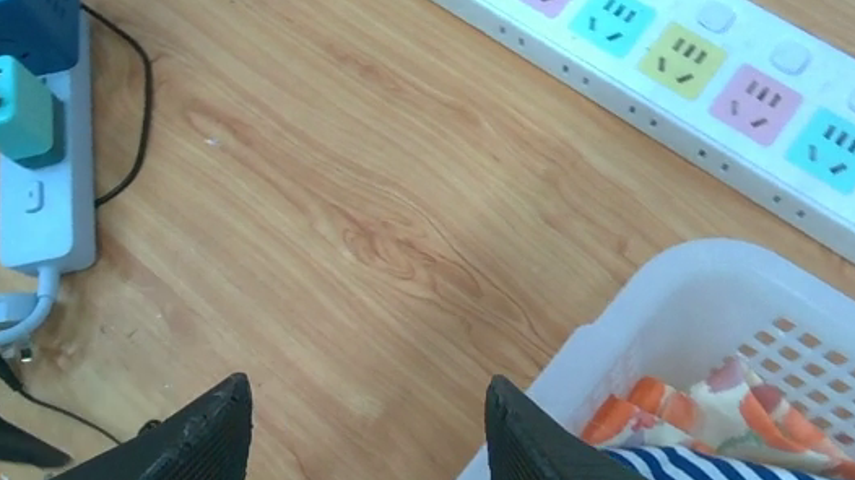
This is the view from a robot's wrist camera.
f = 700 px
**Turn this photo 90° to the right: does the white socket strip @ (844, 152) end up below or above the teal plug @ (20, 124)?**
Below.

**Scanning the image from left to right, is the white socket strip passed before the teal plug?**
No.

